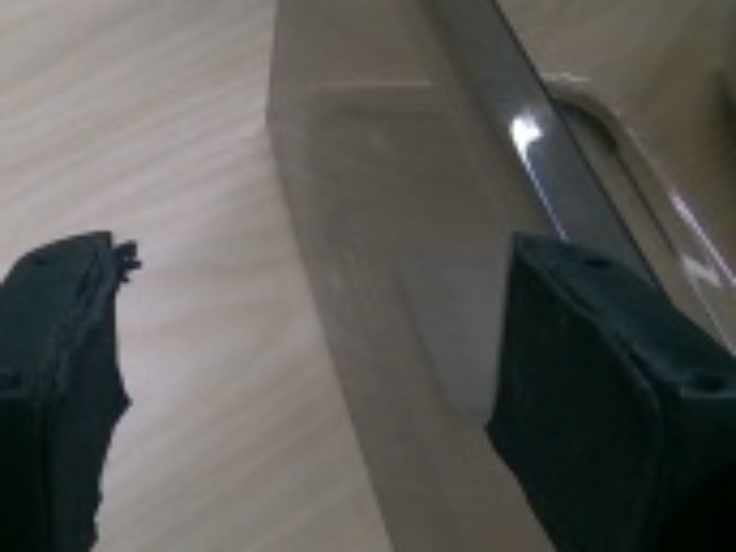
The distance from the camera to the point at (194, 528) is 20.9 cm.
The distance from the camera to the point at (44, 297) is 8.8 cm.
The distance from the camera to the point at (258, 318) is 24.7 cm.
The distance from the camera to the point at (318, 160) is 24.4 cm.
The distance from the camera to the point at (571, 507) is 8.9 cm.
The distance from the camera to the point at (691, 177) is 32.2 cm.
